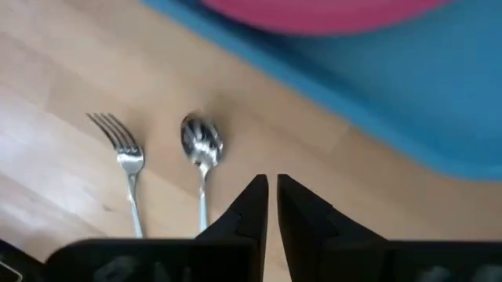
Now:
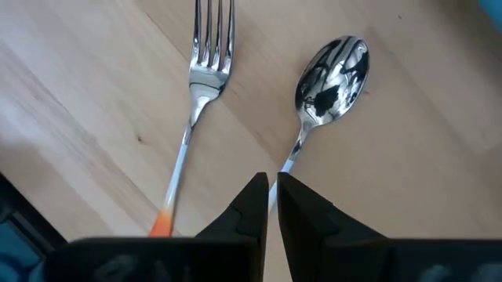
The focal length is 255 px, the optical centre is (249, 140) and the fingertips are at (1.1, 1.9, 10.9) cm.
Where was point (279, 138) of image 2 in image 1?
[191, 181]
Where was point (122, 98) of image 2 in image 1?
[84, 184]
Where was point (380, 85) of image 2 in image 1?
[243, 126]
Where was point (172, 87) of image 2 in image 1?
[112, 168]
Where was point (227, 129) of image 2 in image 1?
[158, 185]
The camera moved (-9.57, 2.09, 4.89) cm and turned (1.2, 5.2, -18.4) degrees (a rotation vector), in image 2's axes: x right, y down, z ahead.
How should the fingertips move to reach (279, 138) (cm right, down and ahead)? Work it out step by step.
Match in image 1: (191, 181)
Lens distortion: small
Corrected for the turn = (191, 181) rotated by (-1.2, -5.2, 18.4) degrees = (155, 163)
Disparity in x = 155 - 279 = -124 px
Pixels from centre = 155 - 249 = -94 px
Depth = (focal length * move right - pixels from centre * move ahead) / disparity = (255 * (-9.57) - (-94) * 4.89) / (-124) = (-2440.35 - (-459.66)) / (-124) = -1980.69 / (-124) = 16.0 cm
Right of the camera = (x - centre x) * depth / focal length = (279 - 249) * 16.0 / 255 = 1.9 cm
Down from the camera = (y - centre y) * depth / focal length = (138 - 140) * 16.0 / 255 = -0.1 cm
From the fingertips = (right, down, depth) - fingertips = (1.9, -0.1, 16.0) - (1.1, 1.9, 10.9) = (0.8, -2.0, 5.1) cm
Between the fingers? no
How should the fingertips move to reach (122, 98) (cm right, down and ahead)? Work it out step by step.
Match in image 1: (84, 184)
Lens distortion: small
Corrected for the turn = (84, 184) rotated by (-1.2, -5.2, 18.4) degrees = (42, 131)
Disparity in x = 42 - 122 = -80 px
Pixels from centre = 42 - 249 = -207 px
Depth = (focal length * move right - pixels from centre * move ahead) / disparity = (255 * (-9.57) - (-207) * 4.89) / (-80) = (-2440.35 - (-1012.23)) / (-80) = -1428.12 / (-80) = 17.9 cm
Right of the camera = (x - centre x) * depth / focal length = (122 - 249) * 17.9 / 255 = -8.9 cm
Down from the camera = (y - centre y) * depth / focal length = (98 - 140) * 17.9 / 255 = -2.9 cm
From the fingertips = (right, down, depth) - fingertips = (-8.9, -2.9, 17.9) - (1.1, 1.9, 10.9) = (-10.0, -4.8, 7.0) cm
Between the fingers? no
